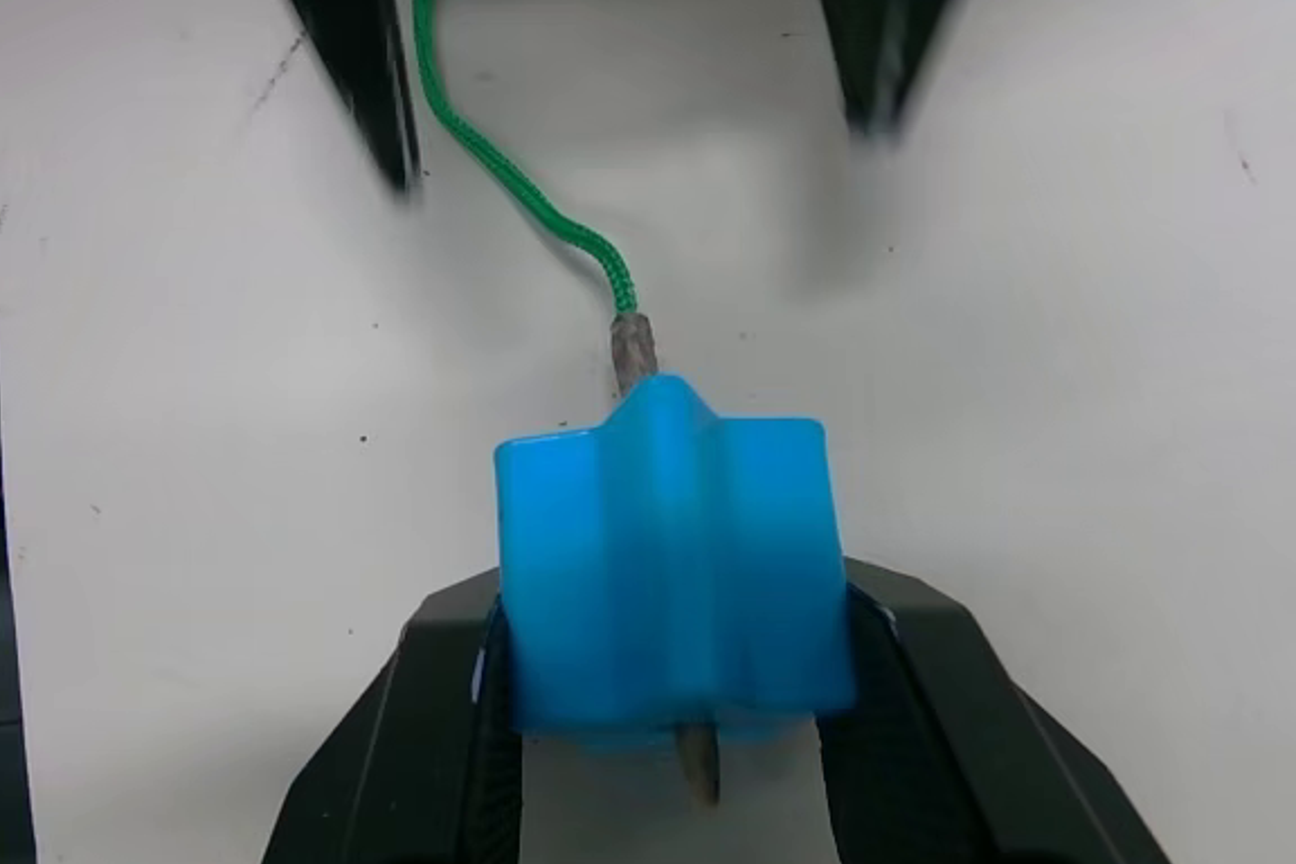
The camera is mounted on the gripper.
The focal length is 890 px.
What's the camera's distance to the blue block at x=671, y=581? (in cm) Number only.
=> 7.3
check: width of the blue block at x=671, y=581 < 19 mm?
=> no
